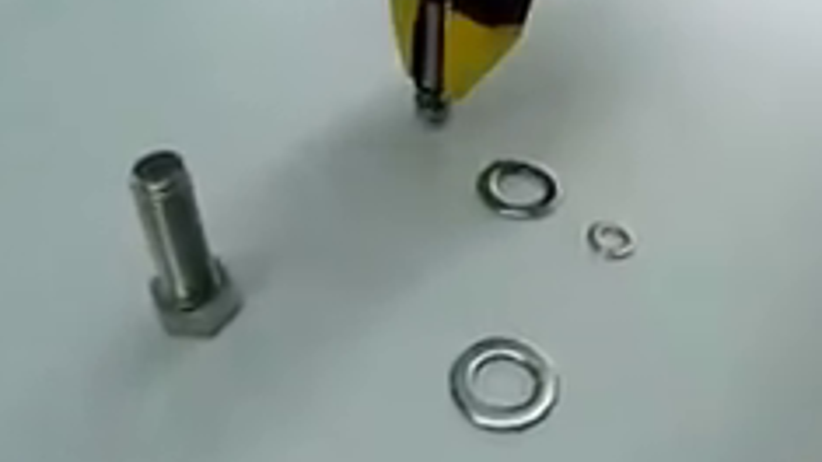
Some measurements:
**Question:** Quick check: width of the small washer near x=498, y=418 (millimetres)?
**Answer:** 36 mm.

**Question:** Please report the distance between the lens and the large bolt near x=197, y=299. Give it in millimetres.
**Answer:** 255 mm.

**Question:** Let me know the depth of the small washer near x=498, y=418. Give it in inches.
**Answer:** 9.3 in.

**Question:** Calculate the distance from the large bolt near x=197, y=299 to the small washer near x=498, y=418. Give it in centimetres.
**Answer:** 11.1 cm.

